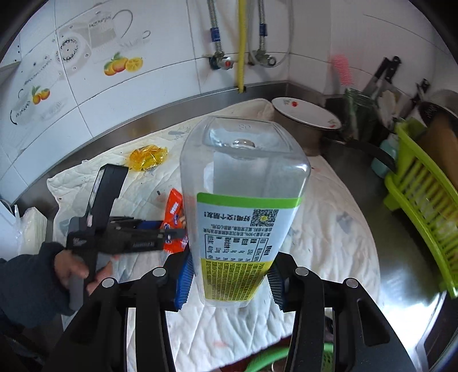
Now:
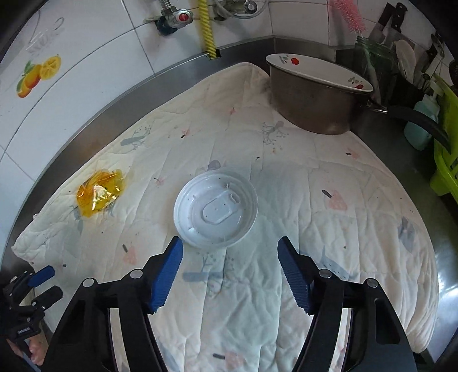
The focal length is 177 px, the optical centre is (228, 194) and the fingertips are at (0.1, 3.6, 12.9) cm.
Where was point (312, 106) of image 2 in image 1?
[293, 135]
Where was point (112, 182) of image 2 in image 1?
[159, 154]
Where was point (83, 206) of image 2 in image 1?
[135, 162]
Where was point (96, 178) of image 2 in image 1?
[149, 148]
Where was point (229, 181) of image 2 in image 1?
[232, 172]
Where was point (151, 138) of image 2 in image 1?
[188, 135]
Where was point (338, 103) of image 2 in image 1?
[308, 135]
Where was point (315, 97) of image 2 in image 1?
[295, 129]
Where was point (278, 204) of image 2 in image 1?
[256, 187]
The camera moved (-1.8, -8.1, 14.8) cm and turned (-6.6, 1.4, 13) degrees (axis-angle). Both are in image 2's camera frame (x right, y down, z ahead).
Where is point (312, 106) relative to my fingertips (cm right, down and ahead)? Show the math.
In image 1: (293, 135)
Lens distortion: too large to triangulate
Estimated depth ≈ 20.7 cm
Right of the camera ≈ 12.0 cm
Down from the camera ≈ -12.6 cm
From the fingertips = (right, down, depth) - fingertips = (12.0, -12.6, 20.7) - (0.1, 3.6, 12.9) = (11.9, -16.2, 7.8) cm
Between the fingers? no
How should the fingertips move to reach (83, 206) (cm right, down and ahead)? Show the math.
In image 1: (135, 162)
Lens distortion: too large to triangulate
Estimated depth ≈ 21.3 cm
Right of the camera ≈ -23.4 cm
Down from the camera ≈ 1.8 cm
From the fingertips = (right, down, depth) - fingertips = (-23.4, 1.8, 21.3) - (0.1, 3.6, 12.9) = (-23.5, -1.8, 8.4) cm
Between the fingers? no
